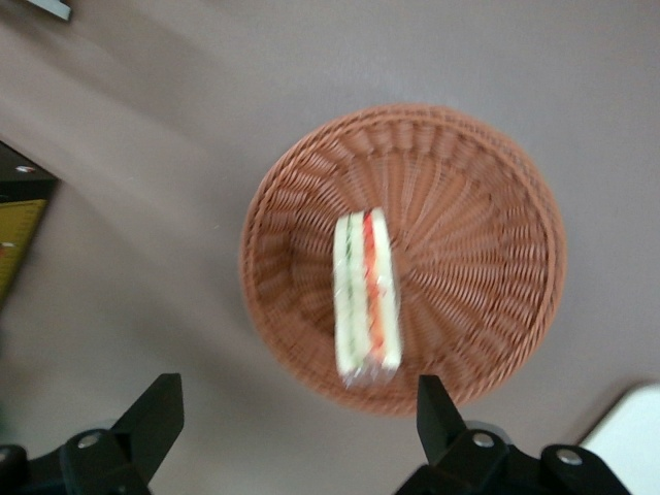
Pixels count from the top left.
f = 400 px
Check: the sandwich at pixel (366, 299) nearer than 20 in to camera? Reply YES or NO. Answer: YES
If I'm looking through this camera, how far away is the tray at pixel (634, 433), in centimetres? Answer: Around 43.2 cm
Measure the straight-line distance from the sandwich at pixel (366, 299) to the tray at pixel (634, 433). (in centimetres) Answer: Around 35.3 cm
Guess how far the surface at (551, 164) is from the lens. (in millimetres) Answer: Around 383 mm
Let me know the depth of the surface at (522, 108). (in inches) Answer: Around 14.7 in
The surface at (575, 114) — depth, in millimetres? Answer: Around 371 mm
